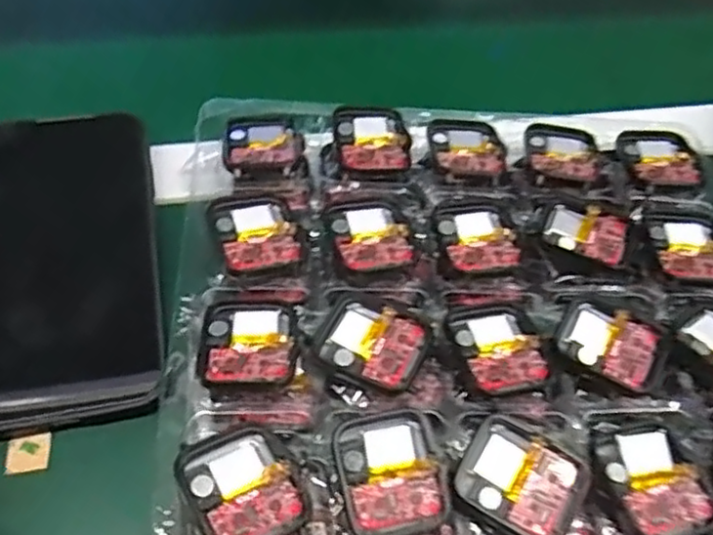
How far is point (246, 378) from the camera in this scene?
253mm

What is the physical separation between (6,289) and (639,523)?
26.4 centimetres

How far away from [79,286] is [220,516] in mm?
124

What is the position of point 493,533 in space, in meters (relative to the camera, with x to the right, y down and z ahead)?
(0.049, 0.095, 0.241)

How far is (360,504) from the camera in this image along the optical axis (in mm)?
236

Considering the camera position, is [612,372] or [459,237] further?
[459,237]

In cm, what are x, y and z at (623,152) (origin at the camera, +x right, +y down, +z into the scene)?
(13.9, -6.0, 35.0)

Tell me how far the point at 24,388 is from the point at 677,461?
10.06 inches

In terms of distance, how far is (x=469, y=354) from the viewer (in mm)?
270

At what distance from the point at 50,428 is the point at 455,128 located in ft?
0.773

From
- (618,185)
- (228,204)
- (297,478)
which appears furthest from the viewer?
(618,185)

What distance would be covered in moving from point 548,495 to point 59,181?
0.250 meters

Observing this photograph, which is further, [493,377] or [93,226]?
[93,226]

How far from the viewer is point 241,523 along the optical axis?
8.84 inches

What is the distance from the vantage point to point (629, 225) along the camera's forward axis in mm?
318

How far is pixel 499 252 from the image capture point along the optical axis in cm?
30.1

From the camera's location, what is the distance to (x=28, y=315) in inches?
11.11

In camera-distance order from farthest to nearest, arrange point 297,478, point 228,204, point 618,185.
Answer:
point 618,185 > point 228,204 > point 297,478

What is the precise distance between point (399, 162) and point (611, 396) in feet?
0.477

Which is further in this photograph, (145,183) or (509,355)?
(145,183)

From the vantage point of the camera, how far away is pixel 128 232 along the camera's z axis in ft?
1.000

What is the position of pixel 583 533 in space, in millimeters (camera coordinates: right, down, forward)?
(84, 98, 249)

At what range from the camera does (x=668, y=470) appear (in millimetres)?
248
